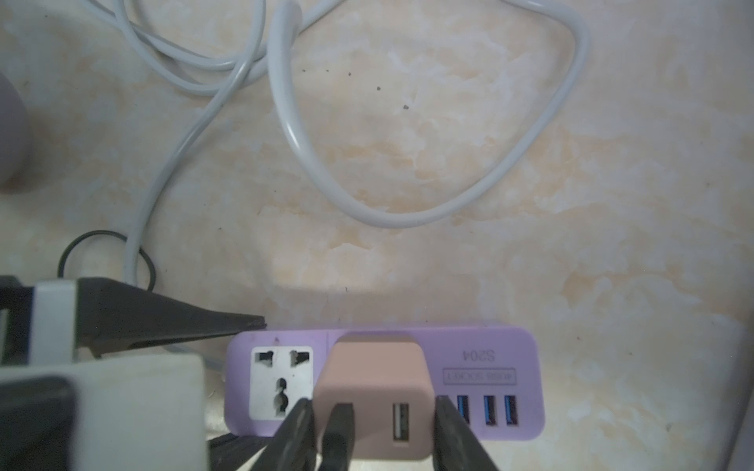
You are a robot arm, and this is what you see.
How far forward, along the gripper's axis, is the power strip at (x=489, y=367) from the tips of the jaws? Along the gripper's pointing direction, the power strip at (x=489, y=367) lies ahead of the fingertips by 2.0 cm.
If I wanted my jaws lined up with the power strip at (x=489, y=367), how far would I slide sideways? The left/right gap between the gripper fingers and the power strip at (x=489, y=367) measures 5.1 cm right.
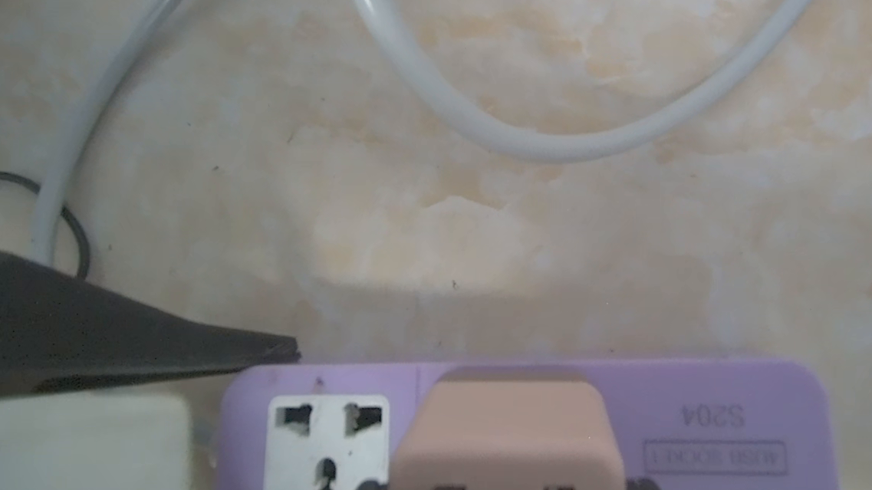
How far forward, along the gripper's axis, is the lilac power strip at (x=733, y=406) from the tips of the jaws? Along the gripper's pointing direction, the lilac power strip at (x=733, y=406) lies ahead of the fingertips by 2.1 cm.
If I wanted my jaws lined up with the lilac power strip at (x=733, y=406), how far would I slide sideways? The left/right gap between the gripper fingers and the lilac power strip at (x=733, y=406) measures 5.0 cm right.
